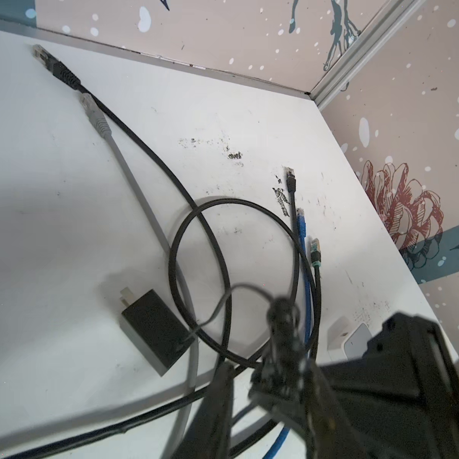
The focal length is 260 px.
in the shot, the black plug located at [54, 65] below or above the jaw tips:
above
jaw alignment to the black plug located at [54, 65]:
203 mm left, then 104 mm up
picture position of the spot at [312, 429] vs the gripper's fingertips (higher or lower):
lower
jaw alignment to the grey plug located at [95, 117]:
168 mm left, then 61 mm up
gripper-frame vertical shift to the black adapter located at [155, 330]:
68 mm down
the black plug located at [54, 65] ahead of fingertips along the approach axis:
230 mm
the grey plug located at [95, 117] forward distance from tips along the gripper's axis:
216 mm
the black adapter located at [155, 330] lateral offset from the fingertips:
83 mm left
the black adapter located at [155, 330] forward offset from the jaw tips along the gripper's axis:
82 mm
